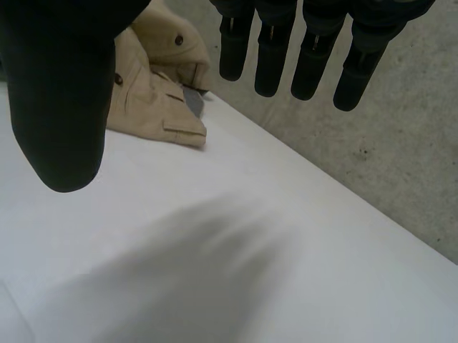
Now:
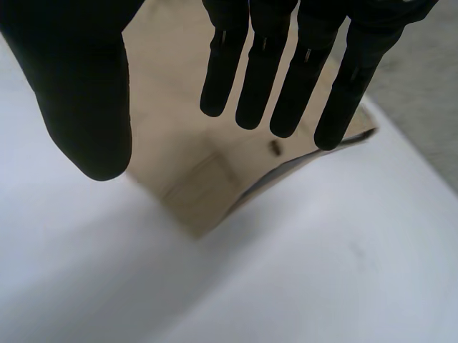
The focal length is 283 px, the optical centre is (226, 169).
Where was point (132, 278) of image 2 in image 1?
out of view
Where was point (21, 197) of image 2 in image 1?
out of view
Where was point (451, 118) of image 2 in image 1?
[444, 200]
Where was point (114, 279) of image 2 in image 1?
out of view
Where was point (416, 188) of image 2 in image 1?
[446, 290]
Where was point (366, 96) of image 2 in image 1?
[346, 188]
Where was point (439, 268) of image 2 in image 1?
out of view
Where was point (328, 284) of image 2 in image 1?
out of view
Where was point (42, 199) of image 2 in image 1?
out of view
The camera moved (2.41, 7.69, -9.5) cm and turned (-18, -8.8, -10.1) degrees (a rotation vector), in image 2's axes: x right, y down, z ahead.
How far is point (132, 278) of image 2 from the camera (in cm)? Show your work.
Match in image 1: out of view, so can't triangulate
Estimated depth ~ 20.0 cm
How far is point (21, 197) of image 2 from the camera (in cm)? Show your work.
Match in image 1: out of view, so can't triangulate
Estimated depth ~ 19.7 cm
